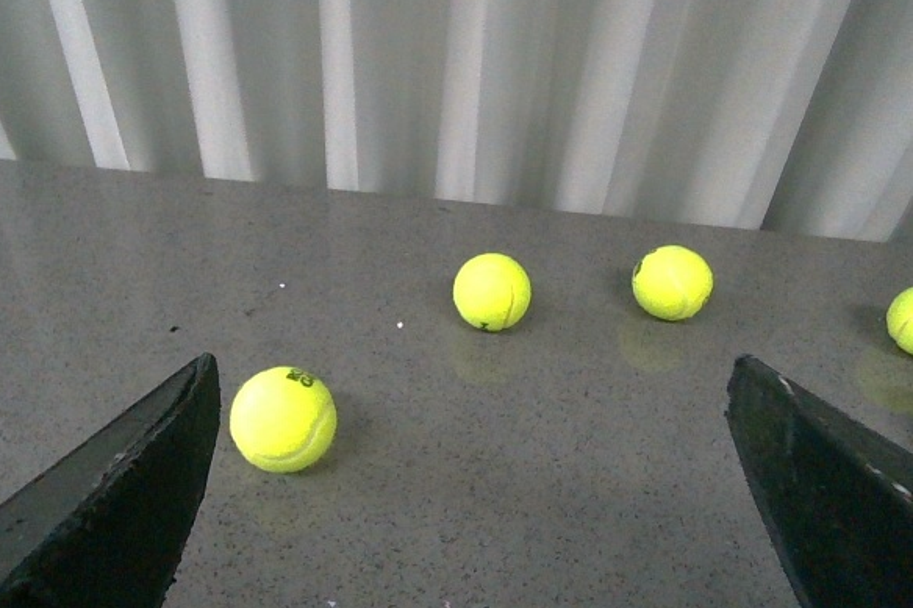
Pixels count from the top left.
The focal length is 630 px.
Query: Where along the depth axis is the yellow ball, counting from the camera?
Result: roughly 0.373 m
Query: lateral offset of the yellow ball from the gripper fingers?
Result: left: 0.085 m
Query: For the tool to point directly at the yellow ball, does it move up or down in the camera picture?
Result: down
